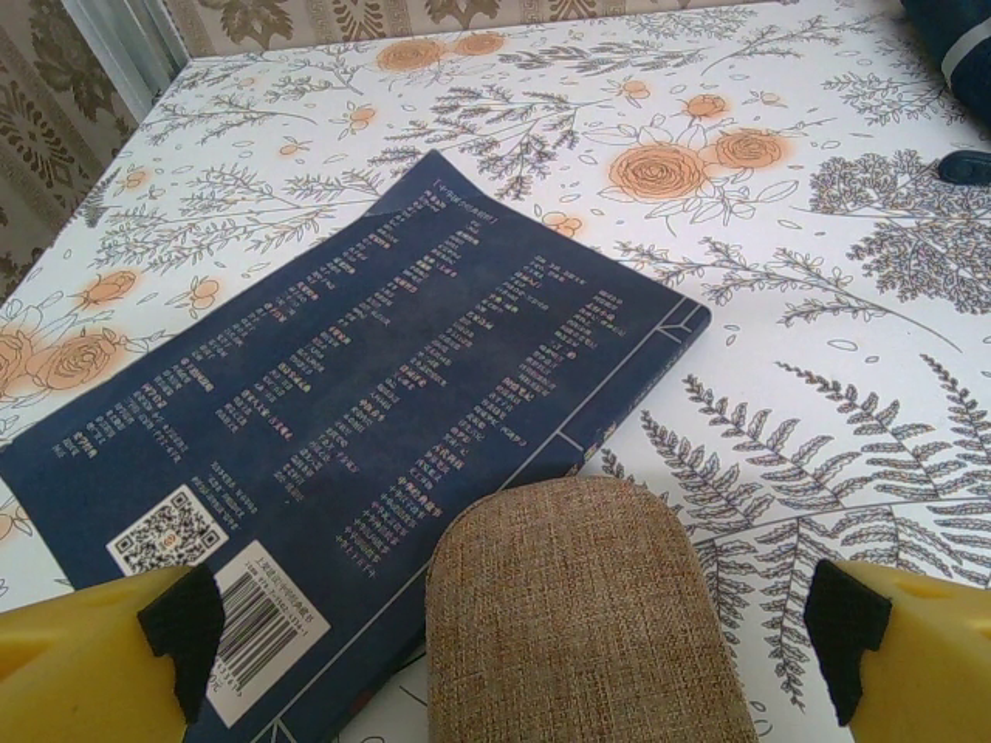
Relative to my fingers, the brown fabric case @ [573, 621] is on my right.
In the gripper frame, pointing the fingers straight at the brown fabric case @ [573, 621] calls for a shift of 1.2cm right and 2.2cm down.
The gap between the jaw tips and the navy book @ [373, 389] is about 10.6cm.
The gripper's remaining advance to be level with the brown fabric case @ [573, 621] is 1.4cm.
